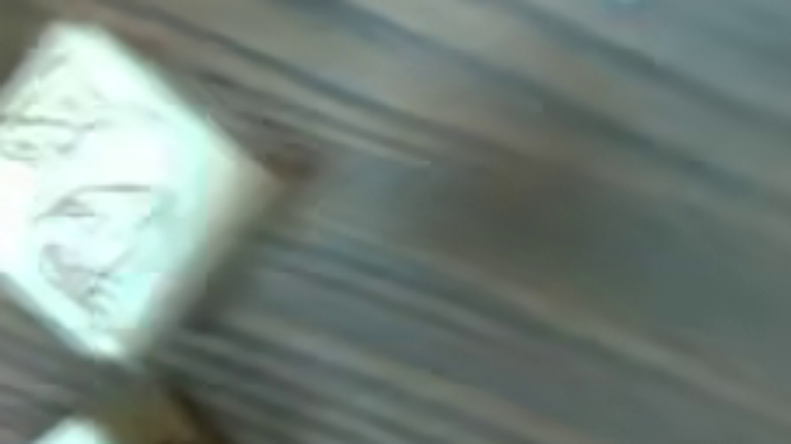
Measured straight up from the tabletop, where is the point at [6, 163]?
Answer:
3.0 cm
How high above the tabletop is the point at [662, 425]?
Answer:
0.0 cm
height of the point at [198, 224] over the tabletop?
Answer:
3.0 cm
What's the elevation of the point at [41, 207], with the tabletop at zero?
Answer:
3.1 cm
